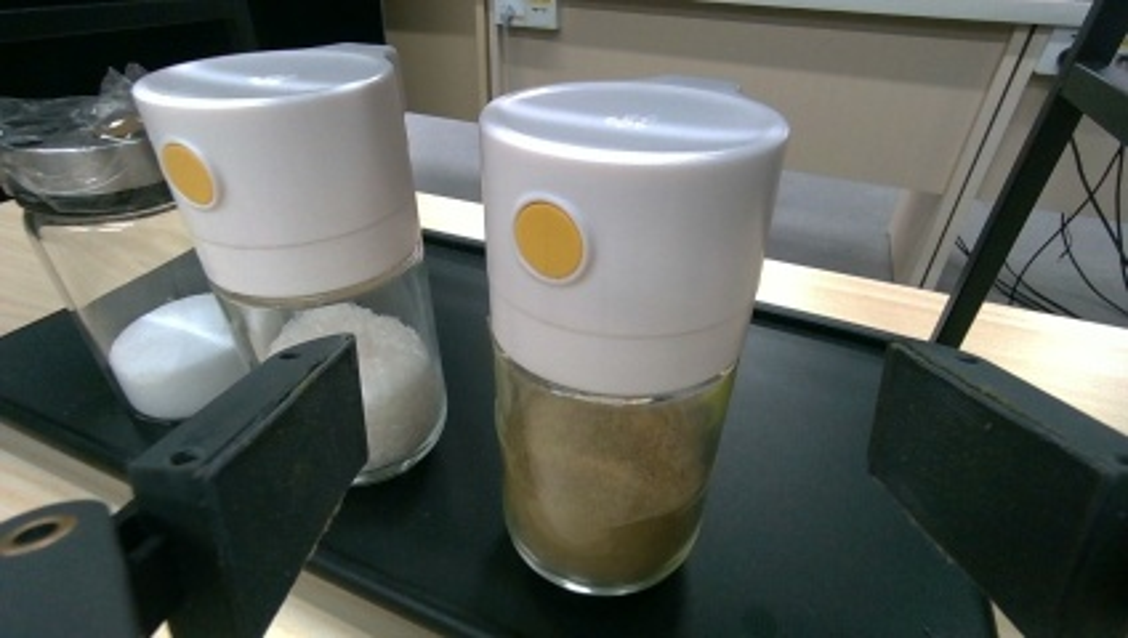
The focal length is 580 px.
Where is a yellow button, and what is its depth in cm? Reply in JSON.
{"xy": [546, 232], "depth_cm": 10.1}
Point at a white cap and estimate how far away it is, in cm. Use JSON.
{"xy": [631, 166], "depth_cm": 9.2}
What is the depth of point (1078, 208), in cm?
122.7
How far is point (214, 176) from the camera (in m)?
0.13
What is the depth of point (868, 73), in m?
1.27
